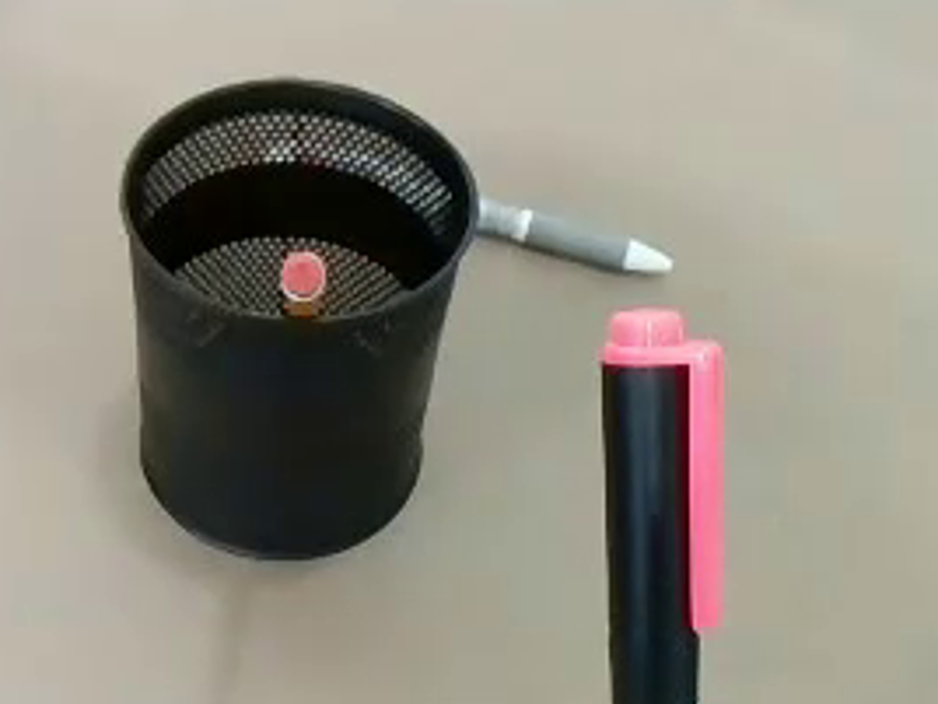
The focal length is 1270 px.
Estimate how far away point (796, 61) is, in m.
0.53
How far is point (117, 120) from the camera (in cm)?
41.3
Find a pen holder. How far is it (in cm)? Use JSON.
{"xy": [302, 369], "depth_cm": 26.8}
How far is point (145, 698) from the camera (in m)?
0.30
